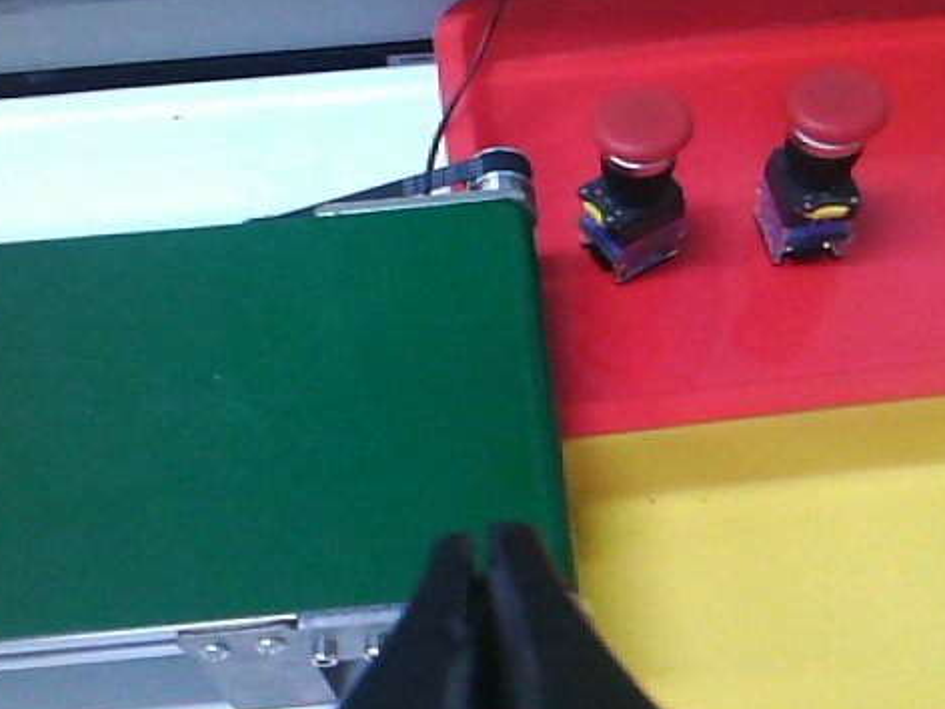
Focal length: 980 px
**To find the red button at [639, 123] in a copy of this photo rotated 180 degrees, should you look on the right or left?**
Left

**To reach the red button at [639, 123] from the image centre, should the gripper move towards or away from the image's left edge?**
Away from

